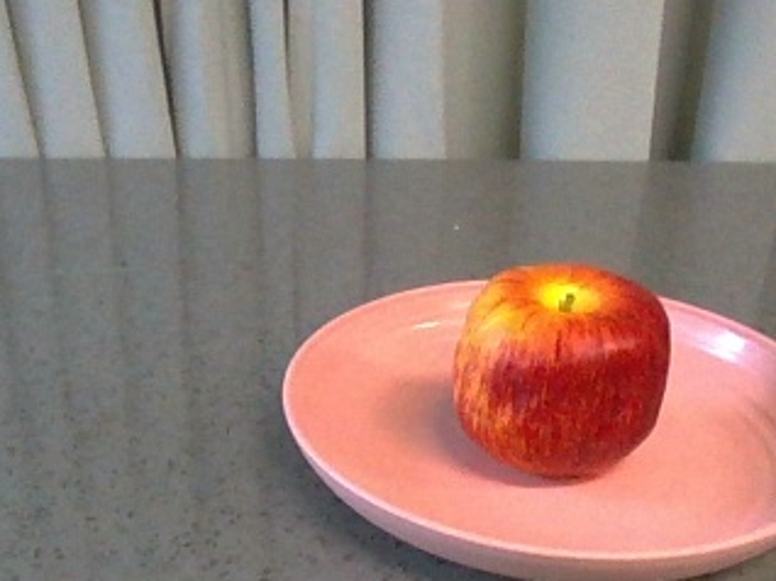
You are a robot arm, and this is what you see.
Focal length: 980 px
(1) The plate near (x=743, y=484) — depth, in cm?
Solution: About 32.9 centimetres.
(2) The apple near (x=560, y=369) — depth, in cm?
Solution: About 29.5 centimetres.
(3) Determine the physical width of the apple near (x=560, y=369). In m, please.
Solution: Approximately 0.067 metres.
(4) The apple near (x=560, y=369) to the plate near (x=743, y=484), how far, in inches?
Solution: I'd say 3.4 inches.
